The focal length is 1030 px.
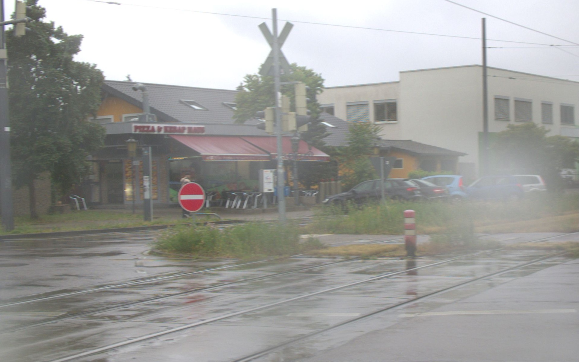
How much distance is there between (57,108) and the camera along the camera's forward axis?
38.0 metres

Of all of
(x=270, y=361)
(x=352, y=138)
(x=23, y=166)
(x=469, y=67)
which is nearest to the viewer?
(x=270, y=361)

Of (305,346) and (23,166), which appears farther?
(23,166)

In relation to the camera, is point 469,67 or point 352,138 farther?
point 469,67

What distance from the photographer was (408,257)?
59.4 feet

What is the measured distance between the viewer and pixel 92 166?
39.7 m

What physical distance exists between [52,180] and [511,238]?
27.1 metres

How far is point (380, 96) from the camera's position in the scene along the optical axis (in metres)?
79.8

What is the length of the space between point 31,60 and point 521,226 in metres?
20.0

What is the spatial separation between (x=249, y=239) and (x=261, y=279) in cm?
77

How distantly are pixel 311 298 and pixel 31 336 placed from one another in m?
3.72

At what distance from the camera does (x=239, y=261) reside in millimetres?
18641

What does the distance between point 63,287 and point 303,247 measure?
6847 mm

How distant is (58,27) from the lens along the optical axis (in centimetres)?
3952

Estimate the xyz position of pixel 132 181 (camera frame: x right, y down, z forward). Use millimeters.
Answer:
(-8593, 202, 57292)

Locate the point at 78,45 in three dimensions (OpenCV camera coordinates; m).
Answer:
(-8.13, -5.10, 40.19)

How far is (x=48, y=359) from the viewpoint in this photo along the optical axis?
8773 mm

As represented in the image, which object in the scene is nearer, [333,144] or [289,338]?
[289,338]

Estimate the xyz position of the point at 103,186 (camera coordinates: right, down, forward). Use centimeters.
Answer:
(-862, 43, 4831)

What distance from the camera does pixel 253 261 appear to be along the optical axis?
1868 centimetres

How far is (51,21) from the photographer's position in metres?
39.0

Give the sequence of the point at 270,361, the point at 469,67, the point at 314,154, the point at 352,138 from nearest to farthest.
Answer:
1. the point at 270,361
2. the point at 314,154
3. the point at 352,138
4. the point at 469,67

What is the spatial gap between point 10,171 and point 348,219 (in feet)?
56.0
